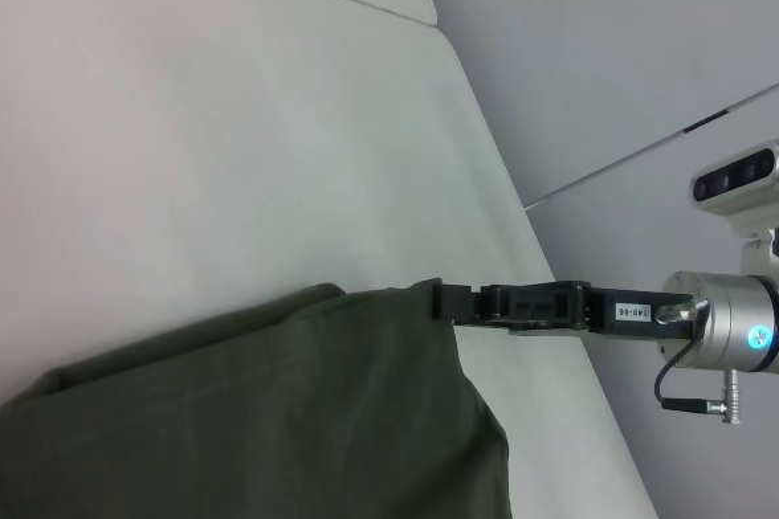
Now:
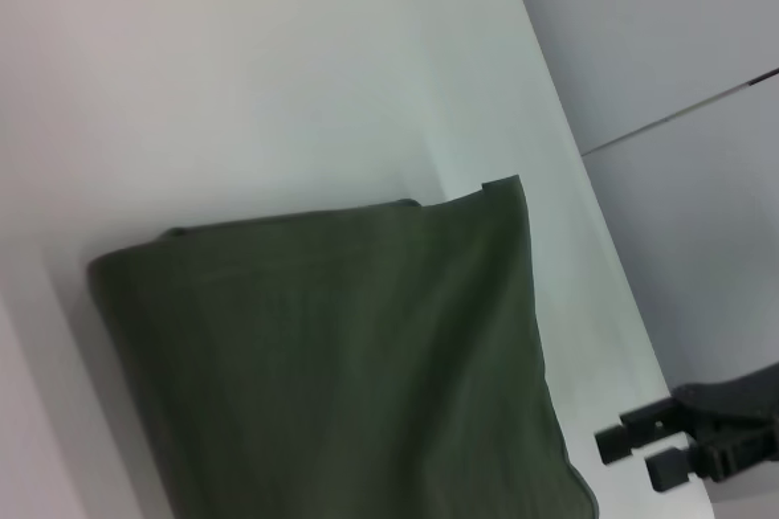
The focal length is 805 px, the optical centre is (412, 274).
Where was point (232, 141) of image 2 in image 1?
[149, 230]
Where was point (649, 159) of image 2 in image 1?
[595, 208]
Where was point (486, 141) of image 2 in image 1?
[427, 202]
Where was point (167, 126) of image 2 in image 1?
[75, 222]
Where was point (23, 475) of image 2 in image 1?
out of view
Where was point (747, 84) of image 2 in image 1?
[682, 132]
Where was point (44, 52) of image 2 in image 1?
out of view
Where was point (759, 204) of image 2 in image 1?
[705, 248]
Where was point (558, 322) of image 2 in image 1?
[510, 381]
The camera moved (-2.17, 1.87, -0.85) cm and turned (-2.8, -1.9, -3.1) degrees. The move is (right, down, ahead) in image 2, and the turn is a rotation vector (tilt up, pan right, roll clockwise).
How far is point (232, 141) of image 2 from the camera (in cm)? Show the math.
Same point in image 1: (149, 230)
Lens distortion: small
Corrected for the turn = (149, 230) rotated by (2.8, 1.9, 3.1) degrees = (181, 178)
Disparity in x = 181 - 232 = -51 px
Pixels from centre = 181 - 412 = -231 px
Depth = (focal length * move right - pixels from centre * move ahead) / disparity = (805 * (-2.17) - (-231) * (-0.85)) / (-51) = (-1746.85 - 196.35) / (-51) = -1943.2 / (-51) = 38.1 cm
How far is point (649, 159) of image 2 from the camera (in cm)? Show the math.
Same point in image 1: (595, 208)
Lens distortion: small
Corrected for the turn = (595, 208) rotated by (2.8, 1.9, 3.1) degrees = (629, 178)
Disparity in x = 629 - 649 = -20 px
Pixels from centre = 629 - 412 = 217 px
Depth = (focal length * move right - pixels from centre * move ahead) / disparity = (805 * (-2.17) - 217 * (-0.85)) / (-20) = (-1746.85 - (-184.45)) / (-20) = -1562.4 / (-20) = 78.1 cm
